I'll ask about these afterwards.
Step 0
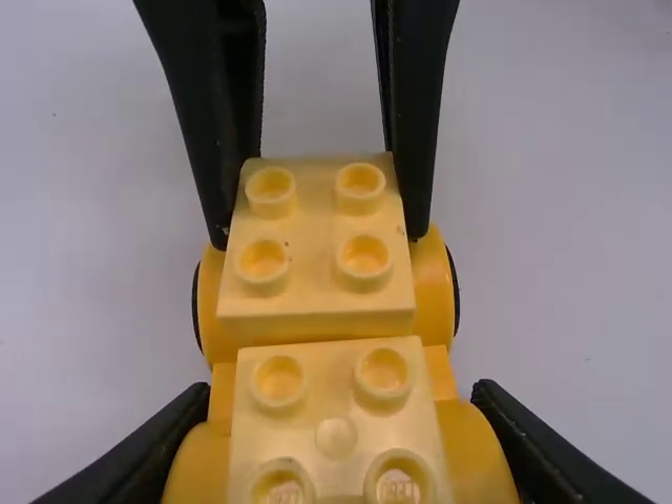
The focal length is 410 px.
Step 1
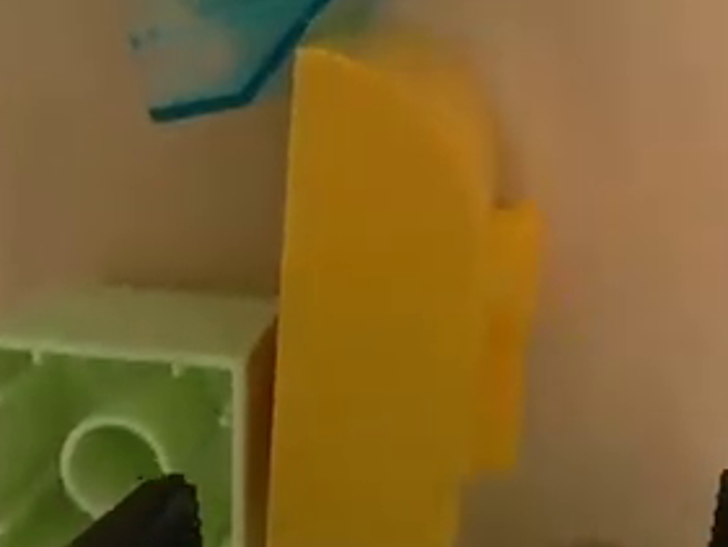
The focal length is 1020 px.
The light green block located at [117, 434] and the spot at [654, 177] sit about 7.1 cm from each other.
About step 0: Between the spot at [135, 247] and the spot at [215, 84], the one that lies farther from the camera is the spot at [135, 247].
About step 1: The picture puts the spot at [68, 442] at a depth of 12.3 cm.
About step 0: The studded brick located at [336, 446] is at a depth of 5.9 cm.
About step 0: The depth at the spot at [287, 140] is 16.8 cm.
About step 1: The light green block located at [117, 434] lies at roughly 12.5 cm from the camera.
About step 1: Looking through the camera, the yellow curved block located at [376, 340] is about 10.5 cm away.
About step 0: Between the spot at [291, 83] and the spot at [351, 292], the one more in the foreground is the spot at [351, 292].
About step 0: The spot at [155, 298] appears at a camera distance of 12.3 cm.
